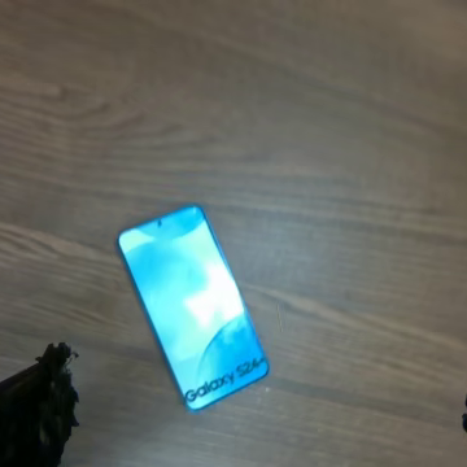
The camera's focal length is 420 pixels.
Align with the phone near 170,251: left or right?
left
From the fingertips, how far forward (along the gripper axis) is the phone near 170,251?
approximately 9.3 inches
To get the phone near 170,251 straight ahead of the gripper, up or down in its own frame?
down
